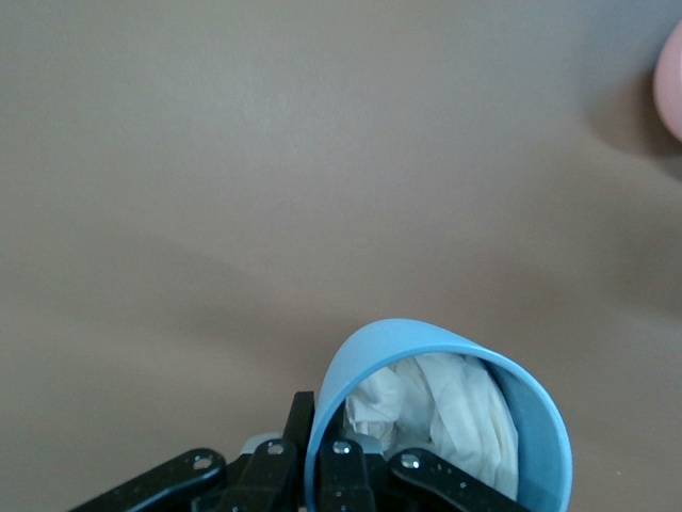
Point (512, 145) has a depth from the camera of 33.4 centimetres.
The distance from the camera to point (76, 241) is 31.9 centimetres.
From the viewpoint of this photo, point (610, 284) is 35.0 centimetres away.
Point (450, 296) is at a depth of 34.2 centimetres.
Point (417, 145) has a depth from the camera of 32.9 centimetres.
